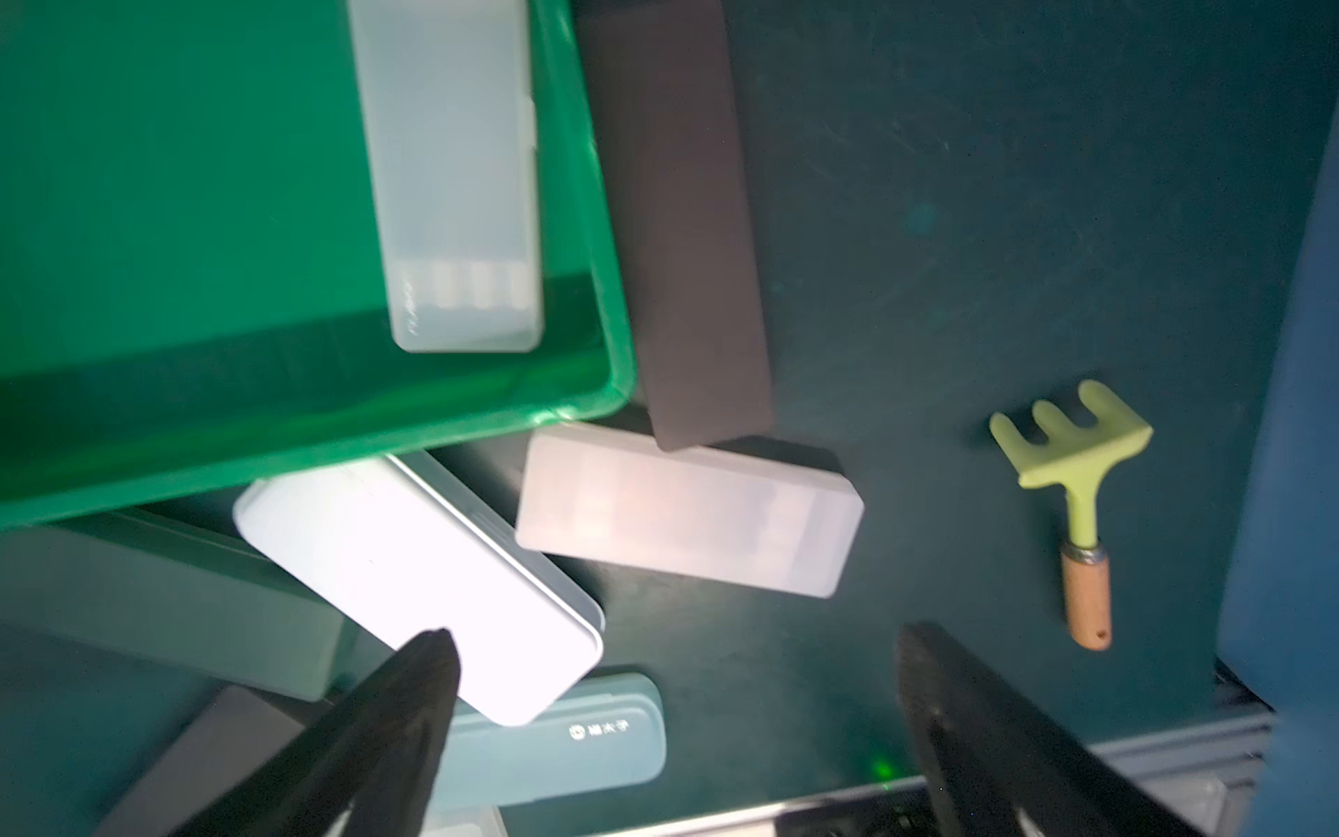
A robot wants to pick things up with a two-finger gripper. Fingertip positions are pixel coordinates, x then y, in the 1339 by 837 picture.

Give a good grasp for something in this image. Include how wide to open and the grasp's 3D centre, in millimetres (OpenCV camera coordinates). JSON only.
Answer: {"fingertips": [[1020, 527], [1103, 502]], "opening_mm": 58, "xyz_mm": [259, 71, 309]}

